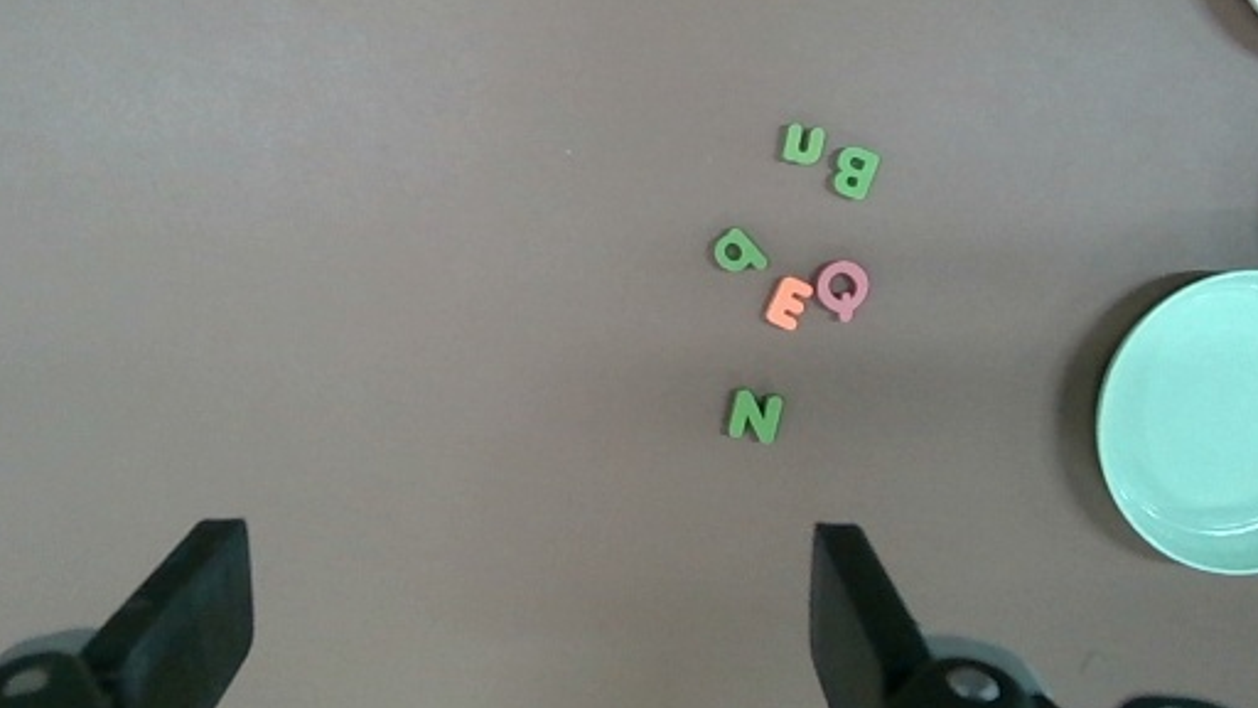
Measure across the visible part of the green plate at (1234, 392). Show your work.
True size ≈ 19.8 cm
Opposite edges: (1232, 274), (1232, 574)
Apparent size = 574 − 274 = 300 px
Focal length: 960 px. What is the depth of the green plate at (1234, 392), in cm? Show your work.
Distance = focal length × true size / apparent size = 960 × 19.8 / 300 = 63.4 cm
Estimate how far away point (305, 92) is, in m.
0.60
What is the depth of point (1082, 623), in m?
0.64
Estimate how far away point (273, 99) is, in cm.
59.6
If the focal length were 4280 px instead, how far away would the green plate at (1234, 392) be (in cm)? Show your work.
Distance = focal length × true size / apparent size = 4280 × 19.8 / 300 = 282.5 cm
